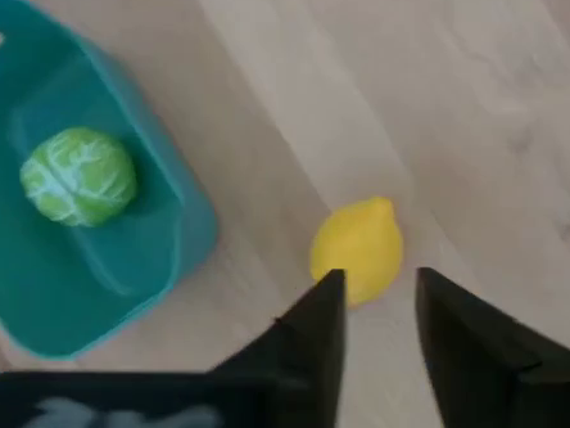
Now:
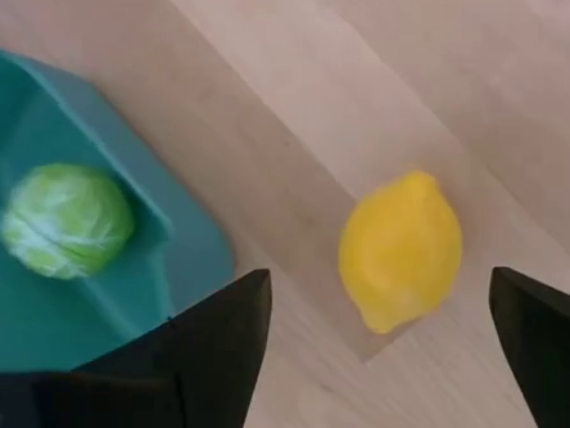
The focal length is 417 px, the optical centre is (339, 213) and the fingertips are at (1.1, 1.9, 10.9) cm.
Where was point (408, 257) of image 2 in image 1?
[364, 260]
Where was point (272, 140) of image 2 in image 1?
[269, 145]
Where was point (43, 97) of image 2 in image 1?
[79, 65]
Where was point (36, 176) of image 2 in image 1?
[68, 135]
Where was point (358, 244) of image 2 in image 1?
[328, 243]
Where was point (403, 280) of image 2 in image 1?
[357, 278]
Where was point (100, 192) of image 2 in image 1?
[120, 159]
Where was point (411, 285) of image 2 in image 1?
[362, 282]
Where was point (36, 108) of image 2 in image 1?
[68, 73]
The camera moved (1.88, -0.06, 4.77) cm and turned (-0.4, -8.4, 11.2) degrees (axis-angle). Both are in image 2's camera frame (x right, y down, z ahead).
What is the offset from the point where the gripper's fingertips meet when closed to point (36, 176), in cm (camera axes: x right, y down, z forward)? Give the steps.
Match in image 1: (68, 135)
Lens distortion: small
Without the rotation = (68, 135) rotated by (0.4, 8.4, -11.2) degrees = (138, 183)
Disparity in x = 138 - 36 = 102 px
Pixels from centre = 138 - 339 = -201 px
Depth = (focal length * move right - pixels from centre * move ahead) / disparity = (417 * 1.88 - (-201) * 4.77) / 102 = (783.96 - (-958.77)) / 102 = 1742.73 / 102 = 17.1 cm
Right of the camera: about -12.6 cm
Down from the camera: about -1.5 cm
Offset = (right, down, depth) - fingertips = (-12.6, -1.5, 17.1) - (1.1, 1.9, 10.9) = (-13.7, -3.4, 6.2) cm
Between the fingers? no
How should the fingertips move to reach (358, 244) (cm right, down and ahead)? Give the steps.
Match in image 1: (328, 243)
Lens distortion: small
Without the rotation = (328, 243) rotated by (0.4, 8.4, -11.2) degrees = (395, 236)
Disparity in x = 395 - 358 = 37 px
Pixels from centre = 395 - 339 = 56 px
Depth = (focal length * move right - pixels from centre * move ahead) / disparity = (417 * 1.88 - 56 * 4.77) / 37 = (783.96 - 267.12) / 37 = 516.84 / 37 = 14.0 cm
Right of the camera = (x - centre x) * depth / focal length = (358 - 339) * 14.0 / 417 = 0.6 cm
Down from the camera = (y - centre y) * depth / focal length = (244 - 213) * 14.0 / 417 = 1.0 cm
Offset = (right, down, depth) - fingertips = (0.6, 1.0, 14.0) - (1.1, 1.9, 10.9) = (-0.5, -0.9, 3.1) cm
Between the fingers? no
